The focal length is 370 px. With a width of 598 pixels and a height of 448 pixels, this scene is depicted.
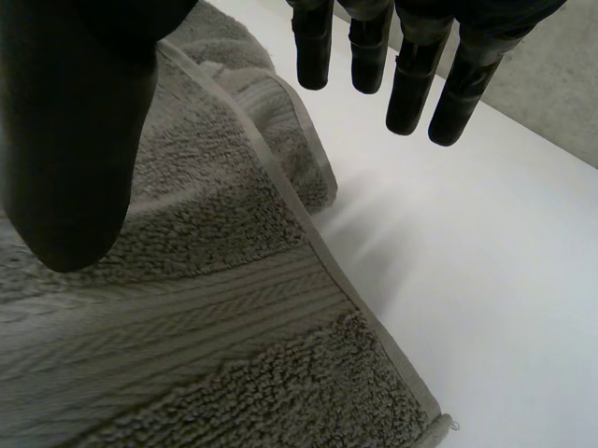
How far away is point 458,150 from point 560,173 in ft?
0.519

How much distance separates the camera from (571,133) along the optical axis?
1.680ft

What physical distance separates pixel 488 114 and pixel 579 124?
0.119 meters

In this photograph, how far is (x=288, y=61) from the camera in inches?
17.16

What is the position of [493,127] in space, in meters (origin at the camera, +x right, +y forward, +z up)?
(0.270, 0.498, 0.128)

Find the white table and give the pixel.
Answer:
(486, 281)

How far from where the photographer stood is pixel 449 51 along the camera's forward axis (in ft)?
1.827

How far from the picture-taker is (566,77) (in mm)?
490

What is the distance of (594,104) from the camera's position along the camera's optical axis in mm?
484

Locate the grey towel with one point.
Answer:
(206, 318)

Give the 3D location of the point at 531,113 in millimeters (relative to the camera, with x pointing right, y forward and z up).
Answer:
(342, 530, 157)

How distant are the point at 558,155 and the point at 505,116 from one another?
93mm

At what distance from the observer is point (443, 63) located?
1.865 ft

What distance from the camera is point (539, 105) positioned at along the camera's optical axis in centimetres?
52.0

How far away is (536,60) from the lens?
1.645ft
